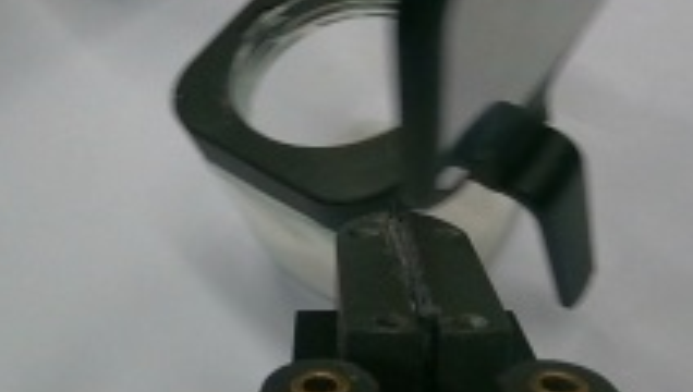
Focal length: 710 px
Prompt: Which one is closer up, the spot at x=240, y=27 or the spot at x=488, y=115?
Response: the spot at x=488, y=115

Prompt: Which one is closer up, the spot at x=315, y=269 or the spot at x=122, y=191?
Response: the spot at x=315, y=269

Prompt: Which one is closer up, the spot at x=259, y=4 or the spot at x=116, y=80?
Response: the spot at x=259, y=4

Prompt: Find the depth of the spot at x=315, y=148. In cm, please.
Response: 16.5 centimeters

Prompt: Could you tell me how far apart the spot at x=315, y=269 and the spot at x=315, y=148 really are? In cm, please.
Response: 6.2 centimeters

